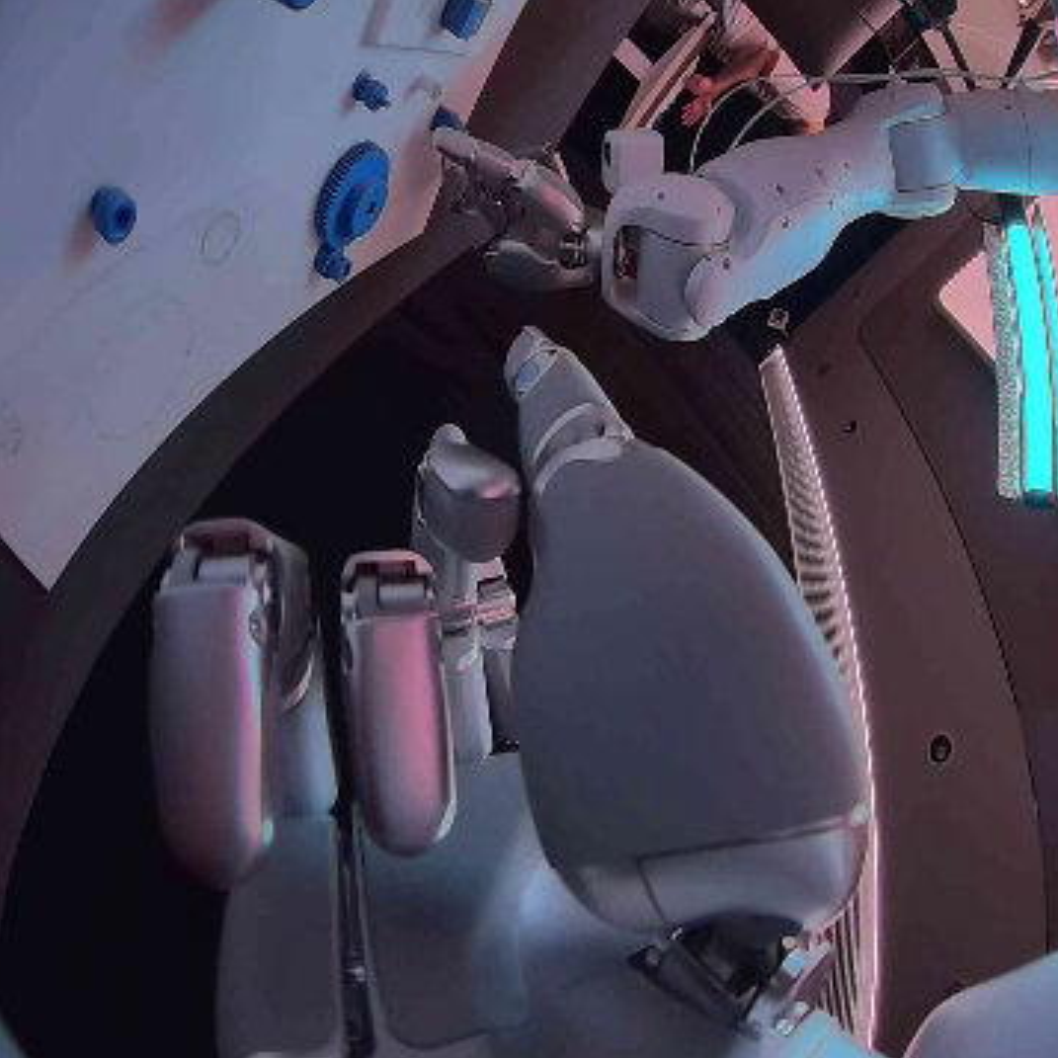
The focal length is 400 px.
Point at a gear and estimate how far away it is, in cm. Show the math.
Position in the image: (351, 194)
Edges: (328, 246), (379, 145)
Size in pixels = √((379 - 328)² + (246 - 145)²) = 113 px
True size ≈ 6.1 cm
Distance from the camera = focal length · true size / size in pixels = 400 · 6.1 / 113 = 21.6 cm
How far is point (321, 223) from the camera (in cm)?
19.8
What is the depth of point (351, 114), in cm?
16.5
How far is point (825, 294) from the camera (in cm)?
228.6
